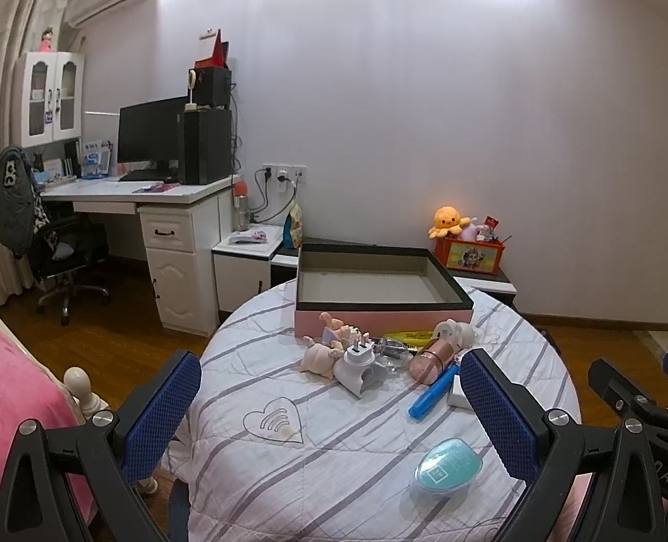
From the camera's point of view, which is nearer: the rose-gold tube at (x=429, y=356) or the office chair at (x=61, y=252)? rose-gold tube
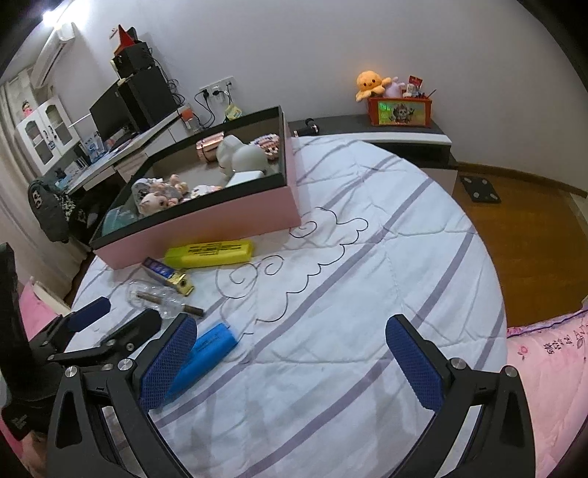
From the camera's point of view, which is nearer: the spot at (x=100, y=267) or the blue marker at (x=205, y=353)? blue marker at (x=205, y=353)
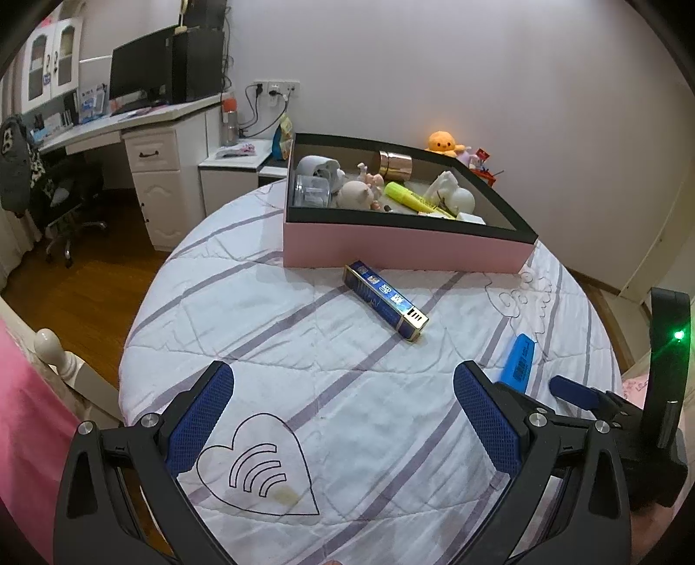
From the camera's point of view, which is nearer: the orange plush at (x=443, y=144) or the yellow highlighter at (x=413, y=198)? yellow highlighter
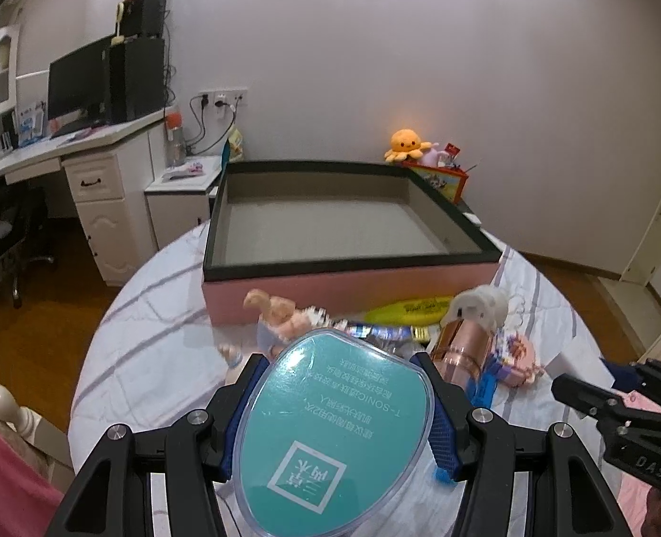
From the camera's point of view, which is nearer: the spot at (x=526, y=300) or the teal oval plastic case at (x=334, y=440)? teal oval plastic case at (x=334, y=440)
